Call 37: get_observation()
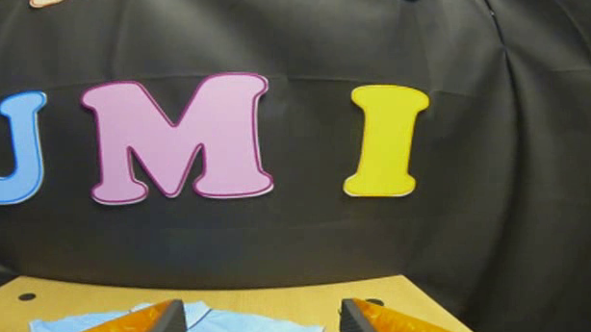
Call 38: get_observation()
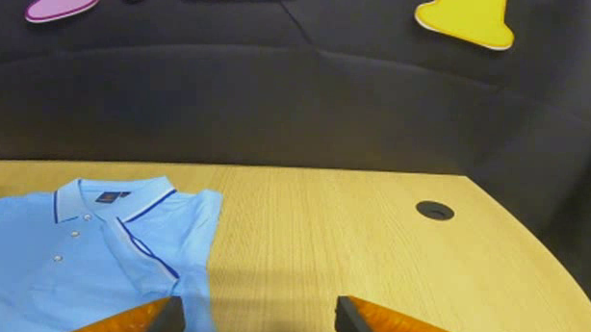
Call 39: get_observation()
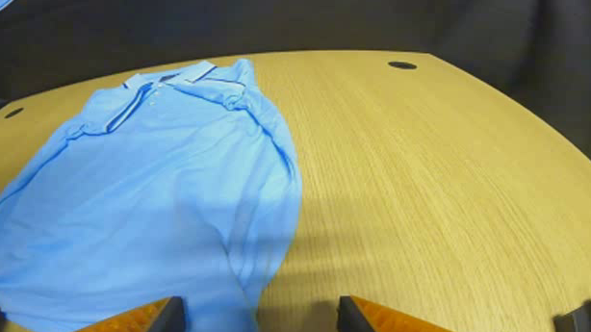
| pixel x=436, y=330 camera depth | 93 mm |
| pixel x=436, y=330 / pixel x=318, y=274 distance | 96 mm |
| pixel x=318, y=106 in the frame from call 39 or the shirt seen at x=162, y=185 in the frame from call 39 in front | the shirt seen at x=162, y=185 in the frame from call 39 |
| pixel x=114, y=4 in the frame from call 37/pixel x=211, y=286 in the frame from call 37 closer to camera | pixel x=114, y=4 in the frame from call 37 |
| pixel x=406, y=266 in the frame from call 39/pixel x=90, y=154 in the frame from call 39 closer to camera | pixel x=406, y=266 in the frame from call 39 |
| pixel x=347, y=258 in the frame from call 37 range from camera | 671 mm |
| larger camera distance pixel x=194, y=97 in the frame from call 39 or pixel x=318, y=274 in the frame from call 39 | pixel x=194, y=97 in the frame from call 39 |
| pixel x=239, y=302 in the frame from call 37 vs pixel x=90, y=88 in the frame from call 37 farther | pixel x=239, y=302 in the frame from call 37 |
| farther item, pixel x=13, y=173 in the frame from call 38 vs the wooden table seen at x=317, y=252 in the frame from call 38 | pixel x=13, y=173 in the frame from call 38 |
